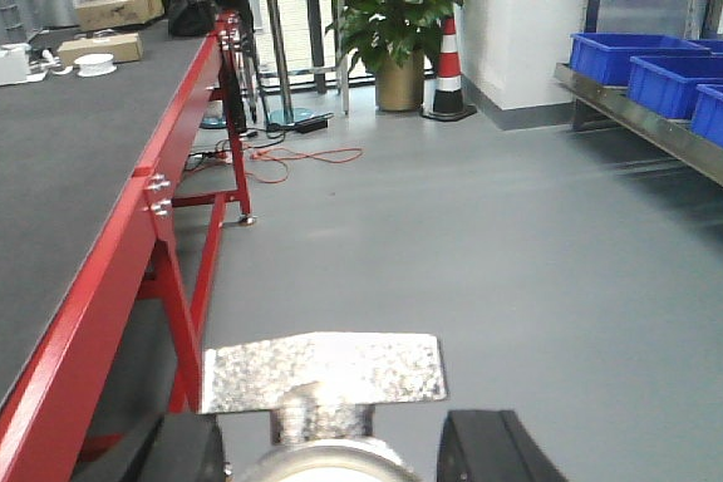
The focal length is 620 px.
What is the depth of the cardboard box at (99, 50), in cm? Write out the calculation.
Physical size ≈ 25.7 cm
Edges: (59, 55), (140, 46)
Apparent size = √((140 - 59)² + (55 - 46)²) = 81 px
Depth = focal length · physical size / apparent size = 620 · 25.7 / 81 = 196.7 cm
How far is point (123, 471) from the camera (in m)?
0.100
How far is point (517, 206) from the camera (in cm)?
249.9
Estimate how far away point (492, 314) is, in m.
1.906
